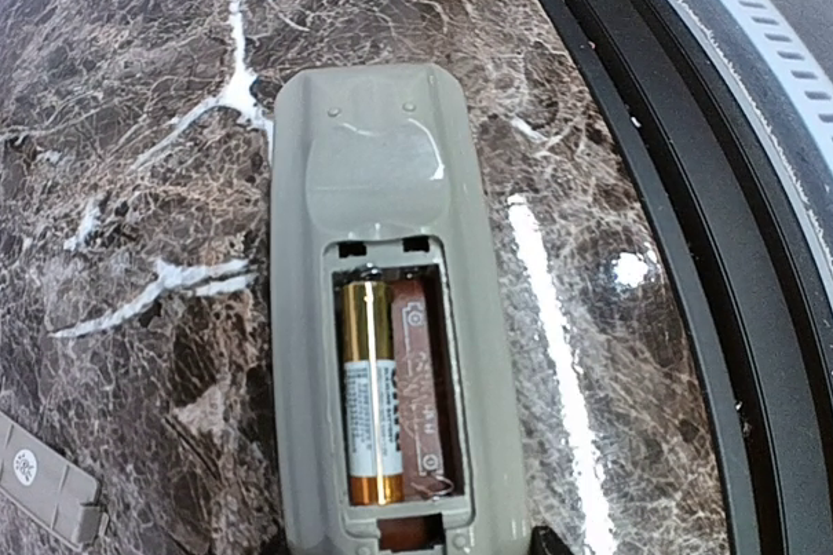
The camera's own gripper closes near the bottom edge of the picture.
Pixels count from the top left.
Among the battery at x=368, y=342 and the small grey cover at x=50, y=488, the end effector's fingertips are closer to the battery.
